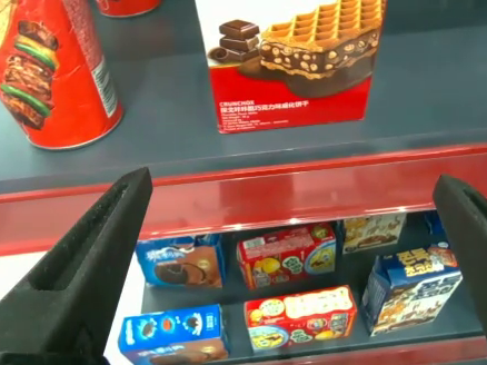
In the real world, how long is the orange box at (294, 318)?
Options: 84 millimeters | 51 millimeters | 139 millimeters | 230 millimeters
139 millimeters
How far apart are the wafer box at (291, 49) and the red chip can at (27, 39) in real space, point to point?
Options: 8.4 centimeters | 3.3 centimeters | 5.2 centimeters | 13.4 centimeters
13.4 centimeters
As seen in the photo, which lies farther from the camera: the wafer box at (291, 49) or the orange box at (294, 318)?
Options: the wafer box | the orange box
the orange box
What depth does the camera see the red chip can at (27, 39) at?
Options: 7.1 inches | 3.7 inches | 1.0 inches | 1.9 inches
7.1 inches
